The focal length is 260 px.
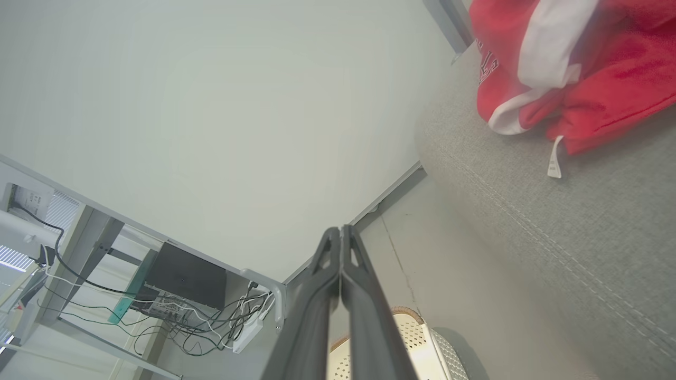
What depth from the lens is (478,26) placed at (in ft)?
0.665

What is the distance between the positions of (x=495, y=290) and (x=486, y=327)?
7.6 centimetres

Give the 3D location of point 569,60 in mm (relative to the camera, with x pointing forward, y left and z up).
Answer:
(161, -149, 98)

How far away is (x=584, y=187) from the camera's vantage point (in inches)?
7.16

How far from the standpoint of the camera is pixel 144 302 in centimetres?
139.9

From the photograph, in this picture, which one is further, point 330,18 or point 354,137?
point 354,137

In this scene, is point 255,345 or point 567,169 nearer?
point 567,169

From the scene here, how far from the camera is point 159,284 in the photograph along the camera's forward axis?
139.7 centimetres

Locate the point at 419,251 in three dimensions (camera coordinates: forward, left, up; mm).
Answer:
(720, -223, -109)

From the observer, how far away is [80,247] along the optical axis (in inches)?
36.47

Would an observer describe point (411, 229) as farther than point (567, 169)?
Yes

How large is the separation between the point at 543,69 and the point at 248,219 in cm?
80.1

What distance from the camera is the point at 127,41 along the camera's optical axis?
529mm

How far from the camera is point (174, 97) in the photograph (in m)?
0.606

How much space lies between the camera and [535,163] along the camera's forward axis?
219mm

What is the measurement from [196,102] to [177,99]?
0.042m

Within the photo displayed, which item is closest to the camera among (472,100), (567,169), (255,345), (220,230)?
(567,169)

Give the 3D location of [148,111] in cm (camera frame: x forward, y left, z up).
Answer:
(61.4, 46.2, 24.4)

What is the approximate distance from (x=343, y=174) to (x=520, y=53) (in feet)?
2.060

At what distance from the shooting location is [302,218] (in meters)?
0.865

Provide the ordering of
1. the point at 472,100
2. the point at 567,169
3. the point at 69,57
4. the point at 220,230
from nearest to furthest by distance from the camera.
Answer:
the point at 567,169, the point at 472,100, the point at 69,57, the point at 220,230

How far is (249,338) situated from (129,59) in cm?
107.1

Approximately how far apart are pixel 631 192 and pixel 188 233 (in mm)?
956
